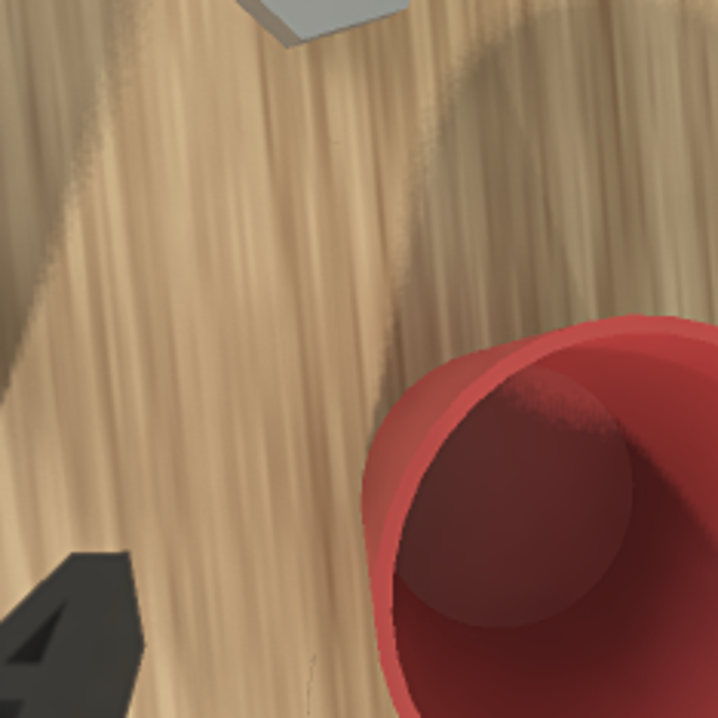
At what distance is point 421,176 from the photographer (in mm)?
314

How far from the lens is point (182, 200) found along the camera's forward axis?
305 mm

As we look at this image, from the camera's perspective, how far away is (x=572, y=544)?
0.326m

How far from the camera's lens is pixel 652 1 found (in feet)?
1.049

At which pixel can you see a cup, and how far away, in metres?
(615,575), 0.325 metres

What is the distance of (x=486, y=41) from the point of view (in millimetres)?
313
